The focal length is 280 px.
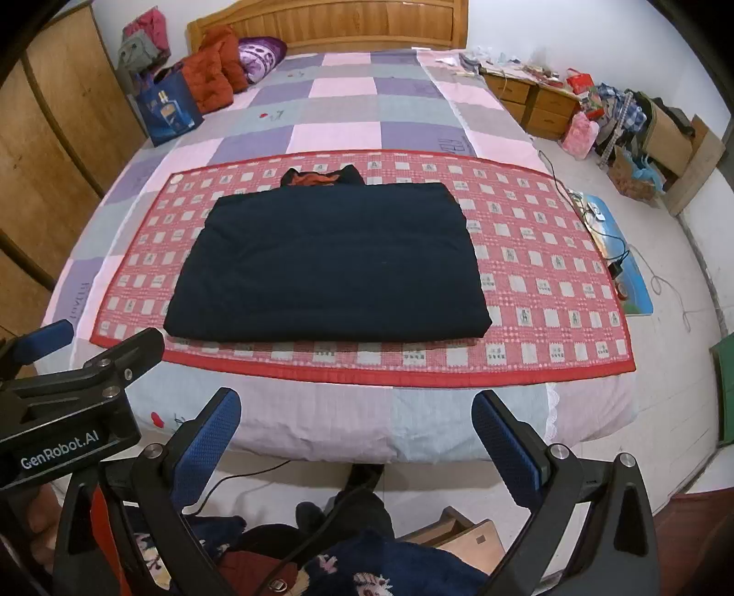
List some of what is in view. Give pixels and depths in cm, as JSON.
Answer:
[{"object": "red-and-white checked mat", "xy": [542, 284], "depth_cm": 56.2}, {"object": "dark navy padded garment", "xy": [330, 266], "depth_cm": 54.1}, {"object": "blue bag", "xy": [168, 109], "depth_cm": 85.2}]

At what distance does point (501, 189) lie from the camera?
70.6 centimetres

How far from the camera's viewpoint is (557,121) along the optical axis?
1460mm

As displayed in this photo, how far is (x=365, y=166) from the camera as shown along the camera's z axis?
2.453 feet

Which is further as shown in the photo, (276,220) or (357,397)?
(276,220)

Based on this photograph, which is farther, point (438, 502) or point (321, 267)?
point (438, 502)

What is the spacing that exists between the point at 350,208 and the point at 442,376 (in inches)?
15.72

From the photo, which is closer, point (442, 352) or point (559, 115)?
point (442, 352)

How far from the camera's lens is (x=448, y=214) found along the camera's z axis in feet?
1.90

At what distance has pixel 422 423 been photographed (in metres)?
0.45

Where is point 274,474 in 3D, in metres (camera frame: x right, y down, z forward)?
(-0.317, 0.597, 0.861)

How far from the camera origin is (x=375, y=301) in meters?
0.51

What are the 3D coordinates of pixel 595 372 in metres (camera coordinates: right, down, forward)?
(0.533, 0.144, 0.464)

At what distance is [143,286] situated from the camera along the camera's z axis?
0.59 meters

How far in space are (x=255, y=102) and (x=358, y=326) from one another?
4.325ft

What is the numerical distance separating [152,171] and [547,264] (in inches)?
58.41

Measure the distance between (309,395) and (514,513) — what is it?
96.2 centimetres

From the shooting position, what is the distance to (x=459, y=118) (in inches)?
35.62
